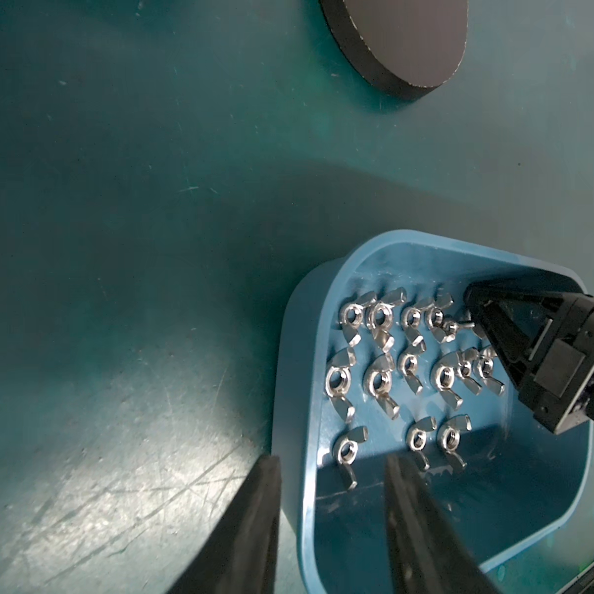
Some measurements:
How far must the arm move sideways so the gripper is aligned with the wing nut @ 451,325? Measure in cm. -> Right 8.6 centimetres.
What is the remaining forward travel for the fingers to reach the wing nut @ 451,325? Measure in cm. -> 14.9 centimetres.
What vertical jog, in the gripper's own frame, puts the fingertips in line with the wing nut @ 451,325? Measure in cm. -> Down 4.8 centimetres.
